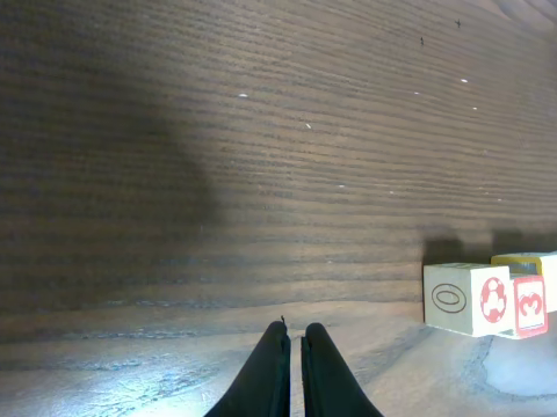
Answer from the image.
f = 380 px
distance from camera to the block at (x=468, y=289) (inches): 7
